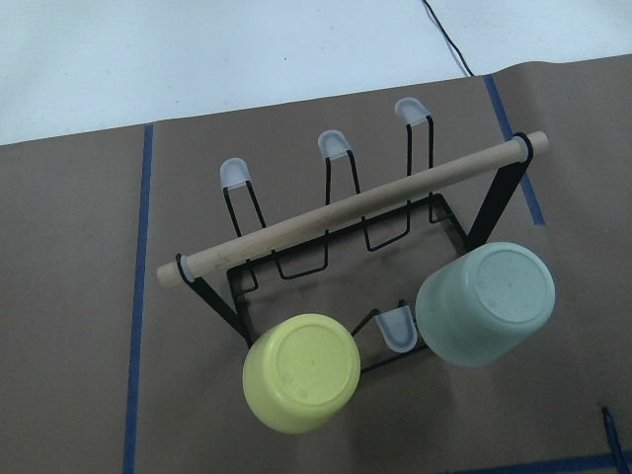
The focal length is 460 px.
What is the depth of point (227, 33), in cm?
74.7
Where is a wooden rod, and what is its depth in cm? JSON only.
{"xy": [310, 224], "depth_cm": 27.8}
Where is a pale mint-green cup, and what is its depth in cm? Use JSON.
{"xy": [490, 298], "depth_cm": 27.5}
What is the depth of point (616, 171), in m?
0.472
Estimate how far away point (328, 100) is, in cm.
53.9
